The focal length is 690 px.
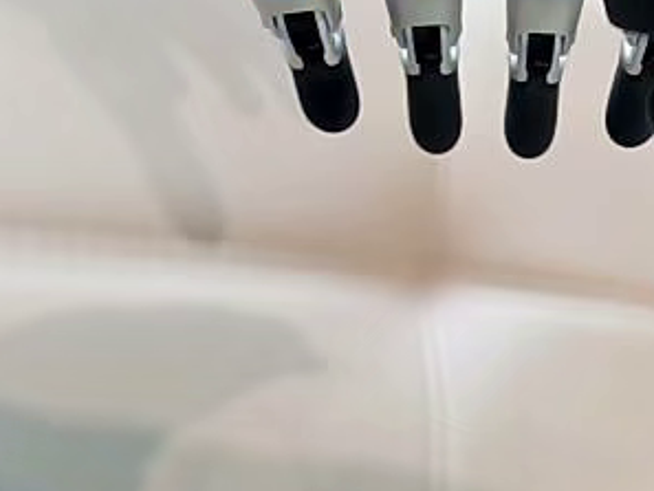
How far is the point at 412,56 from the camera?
0.17 metres

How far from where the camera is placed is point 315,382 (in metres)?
0.26

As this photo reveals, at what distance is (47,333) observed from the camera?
0.22 metres

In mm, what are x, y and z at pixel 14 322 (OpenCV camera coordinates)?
(-86, 22, 221)

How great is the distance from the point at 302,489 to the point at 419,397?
59 mm

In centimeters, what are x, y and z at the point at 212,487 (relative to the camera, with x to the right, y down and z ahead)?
(-3.6, 8.0, 23.7)

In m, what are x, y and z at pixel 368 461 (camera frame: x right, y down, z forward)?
(0.016, 0.083, 0.264)

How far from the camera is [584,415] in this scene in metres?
0.32

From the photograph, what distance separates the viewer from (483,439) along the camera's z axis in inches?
11.38

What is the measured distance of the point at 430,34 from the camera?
16.6 cm

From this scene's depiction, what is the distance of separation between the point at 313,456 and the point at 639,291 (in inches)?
7.72

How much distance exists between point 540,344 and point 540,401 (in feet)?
0.09

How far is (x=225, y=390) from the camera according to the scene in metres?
0.24

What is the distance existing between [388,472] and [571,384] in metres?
0.11

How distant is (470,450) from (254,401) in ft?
0.32

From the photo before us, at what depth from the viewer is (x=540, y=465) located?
0.986ft

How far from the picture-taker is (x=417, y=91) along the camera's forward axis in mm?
182

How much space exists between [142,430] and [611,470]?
0.22 meters
